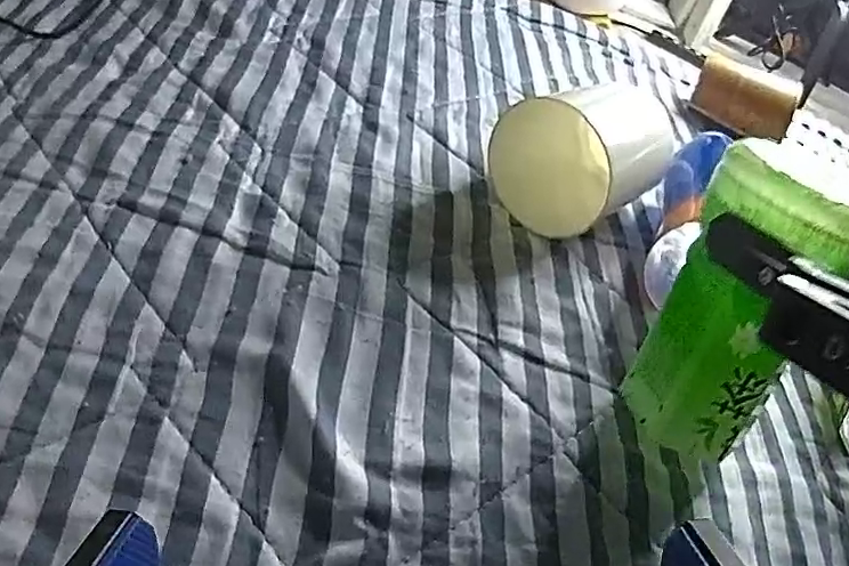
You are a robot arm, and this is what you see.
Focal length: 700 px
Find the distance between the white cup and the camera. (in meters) 0.324 m
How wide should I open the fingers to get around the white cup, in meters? 0.065 m
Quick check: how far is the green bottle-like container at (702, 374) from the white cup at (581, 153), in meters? 0.134 m
